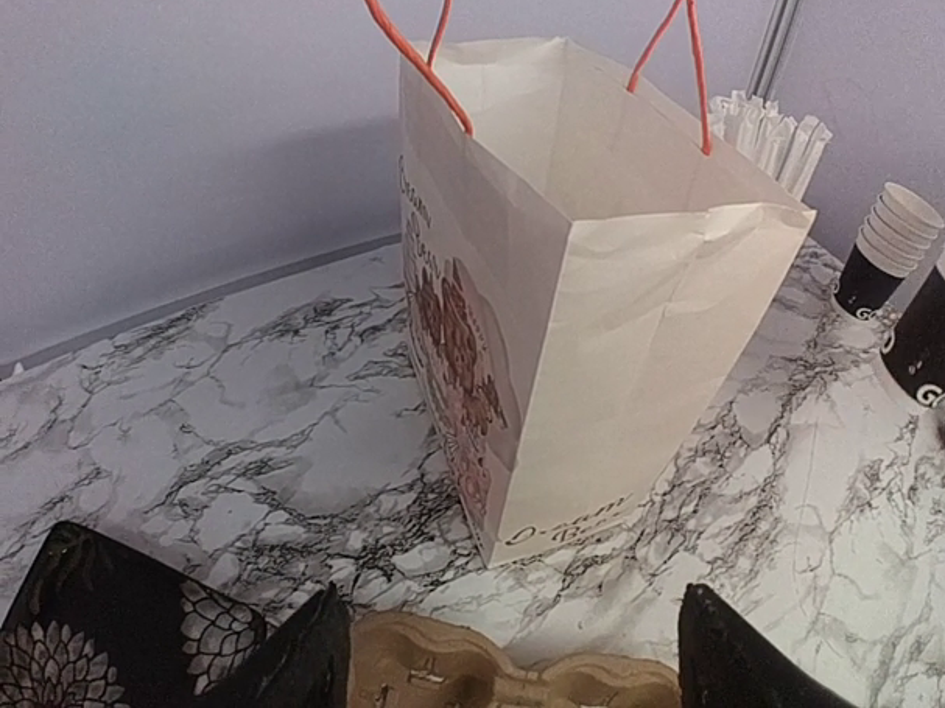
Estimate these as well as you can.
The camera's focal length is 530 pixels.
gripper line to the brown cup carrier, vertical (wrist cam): down by 19 centimetres
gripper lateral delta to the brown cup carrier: left by 6 centimetres
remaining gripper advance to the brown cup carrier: 10 centimetres
